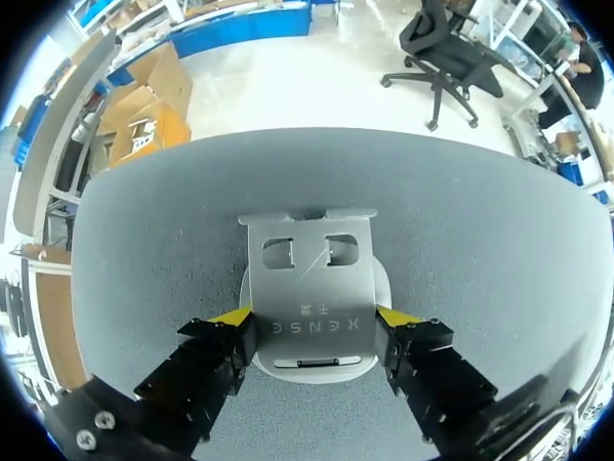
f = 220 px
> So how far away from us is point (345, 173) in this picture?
12.9 cm
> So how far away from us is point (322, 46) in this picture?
112.5 cm
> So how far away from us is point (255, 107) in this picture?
104.9 cm
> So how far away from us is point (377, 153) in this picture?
13.1 cm
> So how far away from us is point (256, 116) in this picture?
103.8 cm
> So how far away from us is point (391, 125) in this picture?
99.3 cm
